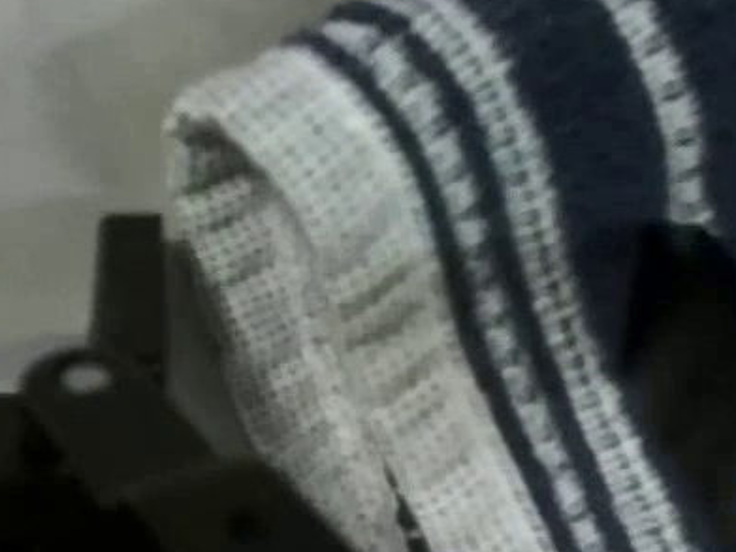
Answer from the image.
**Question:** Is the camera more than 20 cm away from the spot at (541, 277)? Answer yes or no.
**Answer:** No

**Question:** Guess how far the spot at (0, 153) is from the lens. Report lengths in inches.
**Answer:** 6.2 in

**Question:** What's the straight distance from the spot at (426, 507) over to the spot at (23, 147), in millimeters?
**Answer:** 61 mm

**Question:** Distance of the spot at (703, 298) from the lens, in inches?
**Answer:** 6.2 in

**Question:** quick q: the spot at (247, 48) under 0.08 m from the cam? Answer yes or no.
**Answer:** No

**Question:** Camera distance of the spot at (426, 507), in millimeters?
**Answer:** 158 mm

